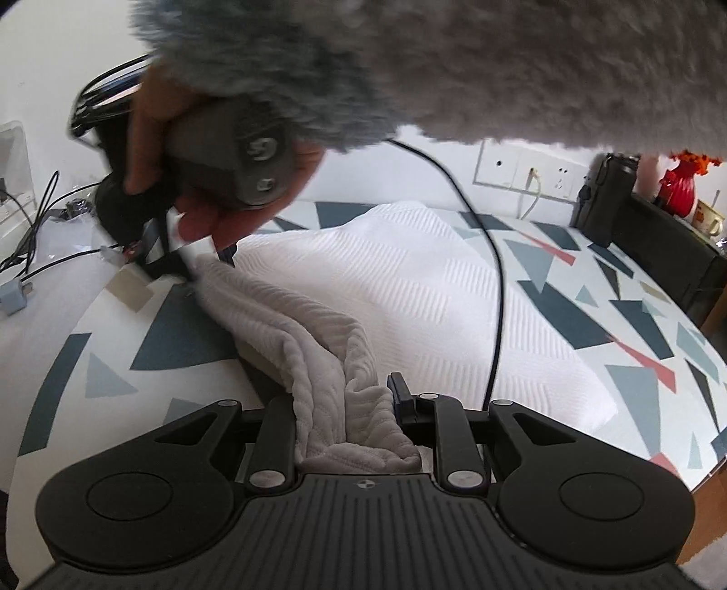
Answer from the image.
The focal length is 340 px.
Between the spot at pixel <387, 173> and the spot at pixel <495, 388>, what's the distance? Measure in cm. 44.2cm.
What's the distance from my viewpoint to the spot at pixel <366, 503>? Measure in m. 0.055m.
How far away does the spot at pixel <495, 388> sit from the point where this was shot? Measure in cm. 26.3cm.
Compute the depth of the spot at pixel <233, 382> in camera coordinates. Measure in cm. 24.0cm.
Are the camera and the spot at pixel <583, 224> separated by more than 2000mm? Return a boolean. False
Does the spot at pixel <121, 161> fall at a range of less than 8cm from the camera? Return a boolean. False
